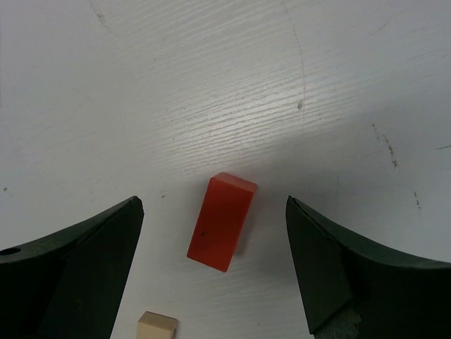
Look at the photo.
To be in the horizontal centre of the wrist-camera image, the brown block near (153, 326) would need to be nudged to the right.
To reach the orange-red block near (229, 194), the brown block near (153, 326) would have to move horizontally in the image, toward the right.
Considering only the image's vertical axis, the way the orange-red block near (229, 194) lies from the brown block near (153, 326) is up.
